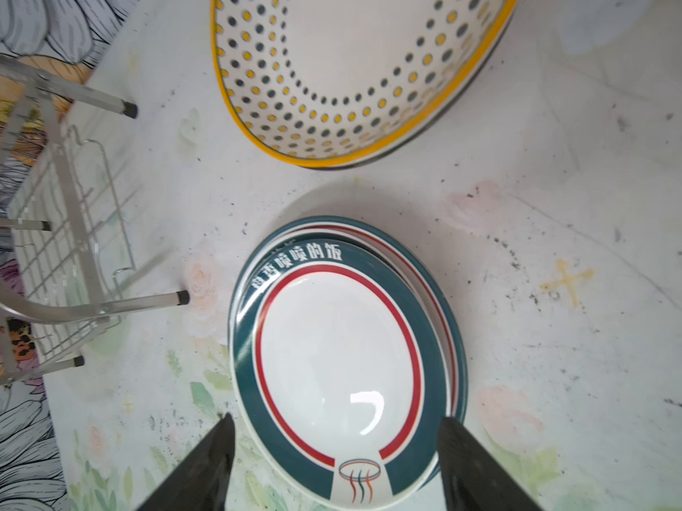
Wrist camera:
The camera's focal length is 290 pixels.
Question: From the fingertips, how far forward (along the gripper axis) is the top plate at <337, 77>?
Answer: 166 mm

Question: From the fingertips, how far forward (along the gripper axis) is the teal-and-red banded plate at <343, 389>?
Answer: 102 mm

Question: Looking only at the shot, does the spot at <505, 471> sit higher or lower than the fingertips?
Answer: Lower

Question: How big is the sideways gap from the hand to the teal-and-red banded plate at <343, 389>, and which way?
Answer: Right by 7 mm

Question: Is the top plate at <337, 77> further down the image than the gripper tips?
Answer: No

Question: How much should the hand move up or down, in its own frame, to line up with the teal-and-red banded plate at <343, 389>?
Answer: Down by 94 mm

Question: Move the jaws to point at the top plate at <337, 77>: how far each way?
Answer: Right by 3 mm, then up by 110 mm

